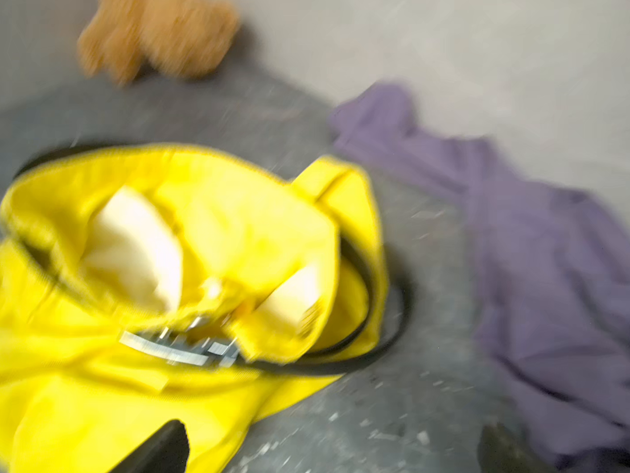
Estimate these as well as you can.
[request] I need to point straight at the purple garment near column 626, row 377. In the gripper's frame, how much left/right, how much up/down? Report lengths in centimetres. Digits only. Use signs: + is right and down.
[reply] 21.4, 8.3
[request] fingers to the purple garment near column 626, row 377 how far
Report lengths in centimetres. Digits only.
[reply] 25.2
